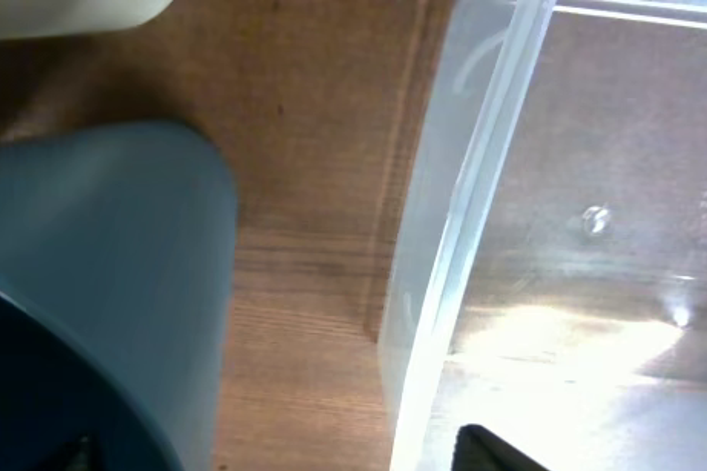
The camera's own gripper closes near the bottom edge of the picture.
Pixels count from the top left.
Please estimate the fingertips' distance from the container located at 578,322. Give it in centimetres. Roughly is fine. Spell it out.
twenty centimetres

